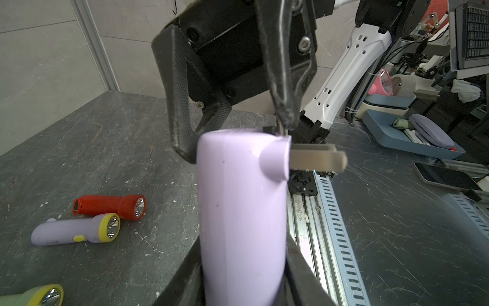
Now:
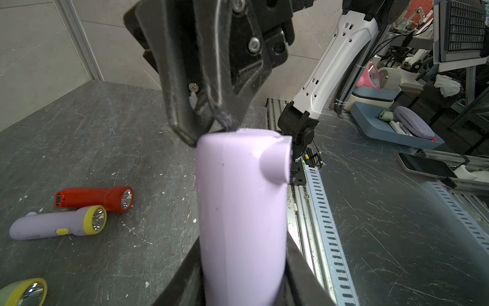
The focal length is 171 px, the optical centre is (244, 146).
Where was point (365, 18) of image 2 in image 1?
[379, 31]
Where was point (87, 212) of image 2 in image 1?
[102, 220]
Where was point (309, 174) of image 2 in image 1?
[321, 184]
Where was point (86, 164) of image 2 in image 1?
[102, 172]
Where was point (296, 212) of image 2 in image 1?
[307, 224]
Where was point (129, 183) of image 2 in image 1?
[141, 192]
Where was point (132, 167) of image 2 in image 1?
[145, 175]
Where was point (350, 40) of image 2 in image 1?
[363, 52]
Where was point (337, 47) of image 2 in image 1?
[350, 58]
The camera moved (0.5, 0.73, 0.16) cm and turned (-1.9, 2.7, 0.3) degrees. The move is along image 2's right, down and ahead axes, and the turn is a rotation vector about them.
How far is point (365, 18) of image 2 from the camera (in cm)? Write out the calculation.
Same point in image 1: (379, 31)
Lens distortion: small, but non-square pixels can throw off triangulation
Depth ≈ 30.3 cm
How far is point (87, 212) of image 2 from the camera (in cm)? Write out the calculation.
Same point in image 1: (102, 220)
Lens distortion: small
With the camera's turn undone = (102, 220) rotated by (1.9, -2.7, -0.3) degrees = (90, 217)
Parallax in y = 217 - 212 = 5 px, too small to triangulate
Depth ≈ 29.3 cm
